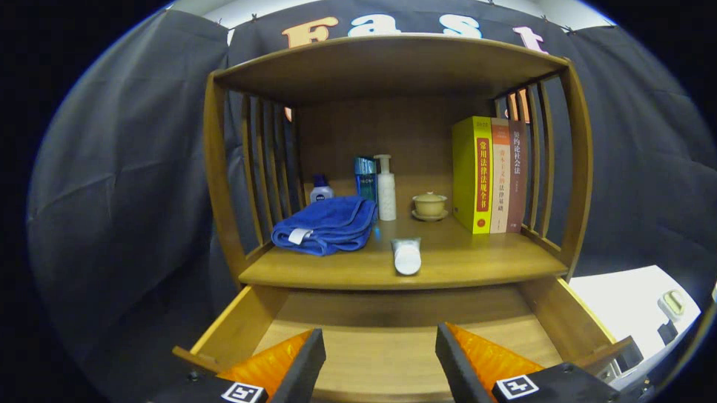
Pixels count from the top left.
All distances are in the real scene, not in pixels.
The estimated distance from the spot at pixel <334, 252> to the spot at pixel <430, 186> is 39.0 centimeters.
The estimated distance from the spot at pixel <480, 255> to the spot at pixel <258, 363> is 41.6 centimeters.
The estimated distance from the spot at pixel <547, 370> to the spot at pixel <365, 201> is 54.7 centimeters.
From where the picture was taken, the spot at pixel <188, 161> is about 81.2 centimeters away.
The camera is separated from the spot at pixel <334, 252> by 46.5 centimeters.
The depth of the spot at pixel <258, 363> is 8.7 centimeters.
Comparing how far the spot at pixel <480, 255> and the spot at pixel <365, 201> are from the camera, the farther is the spot at pixel <365, 201>.
